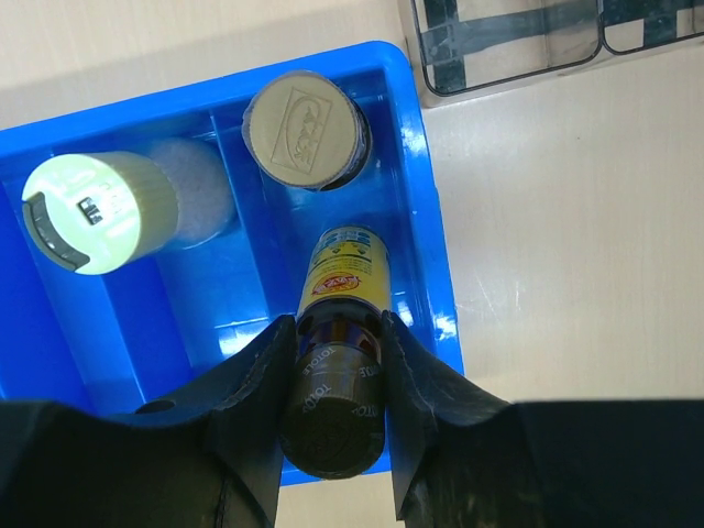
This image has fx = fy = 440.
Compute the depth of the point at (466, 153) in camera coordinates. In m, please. Approx. 0.259 m
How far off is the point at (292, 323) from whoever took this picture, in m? Approx. 0.140 m
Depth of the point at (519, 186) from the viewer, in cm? Approx. 26.3 cm
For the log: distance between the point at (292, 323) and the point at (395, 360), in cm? Approx. 4.3 cm
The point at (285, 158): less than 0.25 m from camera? Yes
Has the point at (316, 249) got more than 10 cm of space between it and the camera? Yes
